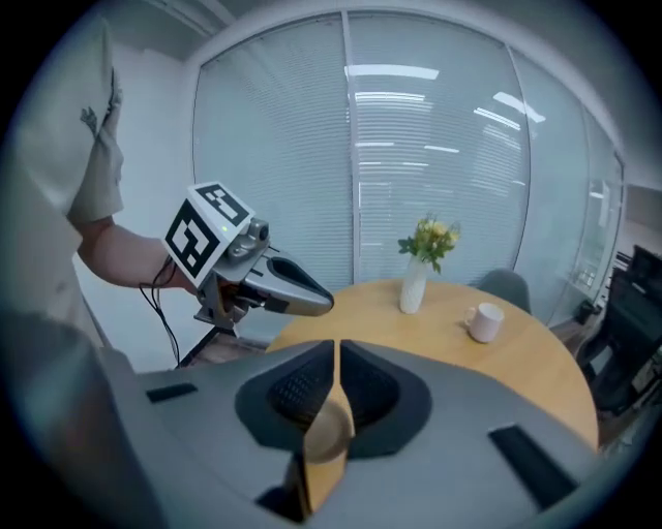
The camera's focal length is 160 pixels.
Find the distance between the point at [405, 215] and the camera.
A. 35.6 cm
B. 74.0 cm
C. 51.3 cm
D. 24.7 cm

B

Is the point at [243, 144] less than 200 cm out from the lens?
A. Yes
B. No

A

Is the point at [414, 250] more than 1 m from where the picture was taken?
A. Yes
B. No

B

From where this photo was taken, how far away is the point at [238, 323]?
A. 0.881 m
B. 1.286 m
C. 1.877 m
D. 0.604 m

B

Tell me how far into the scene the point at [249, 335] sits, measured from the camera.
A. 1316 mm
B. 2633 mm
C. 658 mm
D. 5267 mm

A

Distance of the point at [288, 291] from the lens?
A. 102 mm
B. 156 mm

B

